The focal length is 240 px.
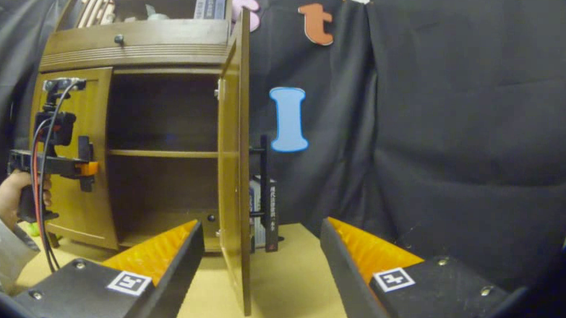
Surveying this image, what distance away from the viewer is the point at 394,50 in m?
0.913

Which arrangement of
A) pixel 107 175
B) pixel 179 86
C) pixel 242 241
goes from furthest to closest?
pixel 179 86 → pixel 107 175 → pixel 242 241

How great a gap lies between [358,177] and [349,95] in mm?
446

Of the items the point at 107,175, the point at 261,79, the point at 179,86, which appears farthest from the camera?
the point at 261,79

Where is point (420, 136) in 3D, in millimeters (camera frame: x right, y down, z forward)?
(569, -85, 833)

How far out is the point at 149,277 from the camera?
0.081 meters

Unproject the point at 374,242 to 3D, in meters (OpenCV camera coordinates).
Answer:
(0.056, 0.058, 0.125)

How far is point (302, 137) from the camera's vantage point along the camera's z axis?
1.019m

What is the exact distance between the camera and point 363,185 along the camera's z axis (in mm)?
1123

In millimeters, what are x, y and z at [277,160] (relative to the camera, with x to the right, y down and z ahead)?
(-24, 6, 1000)

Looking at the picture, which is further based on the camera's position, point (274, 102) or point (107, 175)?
point (274, 102)

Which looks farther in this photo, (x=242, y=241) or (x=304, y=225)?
(x=304, y=225)

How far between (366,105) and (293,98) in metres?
0.373

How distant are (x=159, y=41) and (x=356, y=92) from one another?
0.893 meters

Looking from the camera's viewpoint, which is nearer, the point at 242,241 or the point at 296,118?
the point at 242,241

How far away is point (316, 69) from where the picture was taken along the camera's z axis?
100.8 centimetres

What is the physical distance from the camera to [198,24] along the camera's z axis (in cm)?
46.3

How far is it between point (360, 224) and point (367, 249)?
1.142 m

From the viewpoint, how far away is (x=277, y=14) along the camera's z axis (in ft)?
3.051

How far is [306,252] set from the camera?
2.417 ft

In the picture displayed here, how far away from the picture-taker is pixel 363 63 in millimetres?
1031

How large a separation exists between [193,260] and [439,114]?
942mm

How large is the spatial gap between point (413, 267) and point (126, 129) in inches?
36.93
